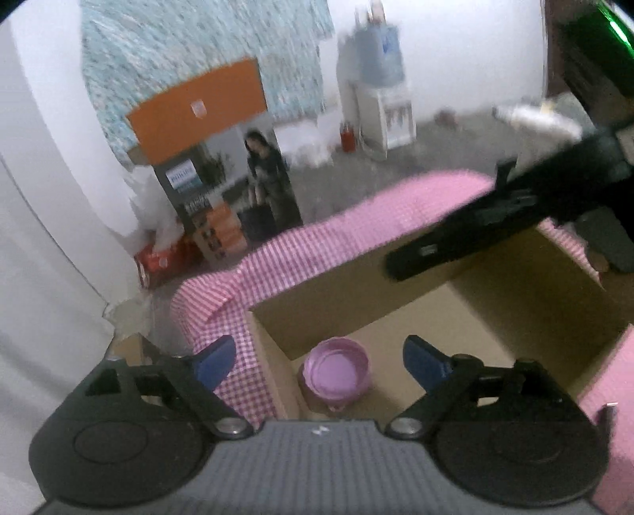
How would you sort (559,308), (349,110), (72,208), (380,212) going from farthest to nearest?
1. (349,110)
2. (72,208)
3. (380,212)
4. (559,308)

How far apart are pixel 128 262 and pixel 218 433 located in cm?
136.4

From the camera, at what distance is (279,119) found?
4.946 feet

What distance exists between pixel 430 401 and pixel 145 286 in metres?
1.393

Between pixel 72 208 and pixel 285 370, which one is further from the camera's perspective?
pixel 72 208

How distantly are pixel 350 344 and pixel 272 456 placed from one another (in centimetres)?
27.8

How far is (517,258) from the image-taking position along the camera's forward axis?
307 millimetres

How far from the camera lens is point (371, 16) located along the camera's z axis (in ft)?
3.573

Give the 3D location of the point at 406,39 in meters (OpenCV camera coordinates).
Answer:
(0.535, -1.394, 1.342)

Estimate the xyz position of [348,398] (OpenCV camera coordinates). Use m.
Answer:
(0.031, 0.135, 0.286)

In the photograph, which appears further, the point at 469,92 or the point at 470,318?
the point at 469,92

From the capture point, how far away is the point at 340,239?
0.445m

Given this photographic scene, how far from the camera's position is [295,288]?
277 millimetres

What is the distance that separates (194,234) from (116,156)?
2.573ft

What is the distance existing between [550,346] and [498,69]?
242.5cm

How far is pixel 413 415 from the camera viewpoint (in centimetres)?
6.3

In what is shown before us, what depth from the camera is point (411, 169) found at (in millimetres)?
1418

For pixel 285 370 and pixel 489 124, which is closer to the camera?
pixel 285 370

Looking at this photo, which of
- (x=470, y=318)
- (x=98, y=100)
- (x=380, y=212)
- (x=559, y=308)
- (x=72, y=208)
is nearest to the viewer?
(x=559, y=308)

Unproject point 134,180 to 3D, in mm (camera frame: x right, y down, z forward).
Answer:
(-1008, -484, 1337)

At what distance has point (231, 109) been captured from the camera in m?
0.853

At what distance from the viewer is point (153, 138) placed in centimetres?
77.0

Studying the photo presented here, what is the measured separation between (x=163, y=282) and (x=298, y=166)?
989 millimetres
